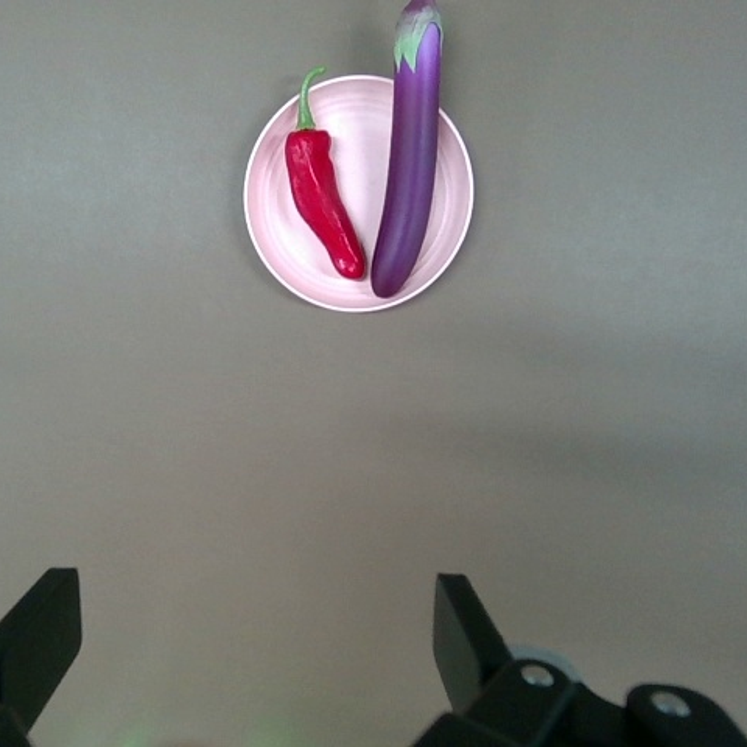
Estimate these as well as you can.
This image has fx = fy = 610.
how much sideways and how much vertical for the gripper to target the eggplant at (406, 209) Answer: Right 10.0 centimeters / up 17.2 centimeters.
depth of the eggplant at (406, 209) Answer: Around 49.2 centimeters.
In the wrist cam view, is the red chili pepper at (307, 147) up or down from where the gripper points, and by how much? Answer: Up 22.5 centimeters.
Where does the red chili pepper at (307, 147) sit, left or right, with respect to the gripper? Answer: Right.
